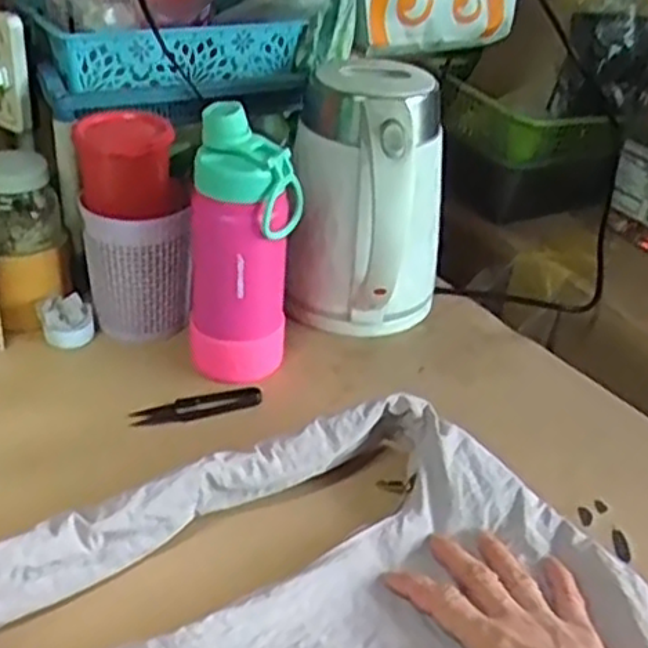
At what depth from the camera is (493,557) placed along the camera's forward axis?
20.80 inches

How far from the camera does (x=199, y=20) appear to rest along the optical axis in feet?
2.435

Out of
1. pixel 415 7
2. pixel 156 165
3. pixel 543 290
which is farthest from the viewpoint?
pixel 543 290

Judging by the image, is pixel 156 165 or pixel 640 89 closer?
pixel 156 165

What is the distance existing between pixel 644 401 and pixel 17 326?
2.063 ft

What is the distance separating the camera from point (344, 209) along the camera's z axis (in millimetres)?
704

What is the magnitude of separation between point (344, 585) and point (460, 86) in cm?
69.2

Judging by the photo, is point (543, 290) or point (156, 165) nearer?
point (156, 165)

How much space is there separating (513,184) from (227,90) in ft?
1.189

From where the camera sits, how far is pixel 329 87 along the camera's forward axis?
69.4 cm

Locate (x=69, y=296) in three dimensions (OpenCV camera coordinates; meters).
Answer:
(-0.215, -0.023, 0.710)

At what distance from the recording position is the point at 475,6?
0.878 m

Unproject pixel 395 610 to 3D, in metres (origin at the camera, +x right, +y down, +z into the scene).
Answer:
(0.042, 0.168, 0.497)

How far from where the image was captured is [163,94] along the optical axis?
28.38 inches

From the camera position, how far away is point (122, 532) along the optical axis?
494mm

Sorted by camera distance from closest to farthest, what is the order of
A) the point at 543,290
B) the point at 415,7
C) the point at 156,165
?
the point at 156,165 → the point at 415,7 → the point at 543,290

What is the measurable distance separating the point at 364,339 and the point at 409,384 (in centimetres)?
6.3

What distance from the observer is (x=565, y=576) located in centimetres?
52.3

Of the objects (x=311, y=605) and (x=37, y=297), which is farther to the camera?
(x=37, y=297)

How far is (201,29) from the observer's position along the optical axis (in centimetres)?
73.0

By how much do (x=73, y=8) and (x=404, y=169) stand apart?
0.314 meters

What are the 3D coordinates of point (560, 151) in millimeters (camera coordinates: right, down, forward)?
(277, -202, 983)

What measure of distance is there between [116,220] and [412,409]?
0.913 feet
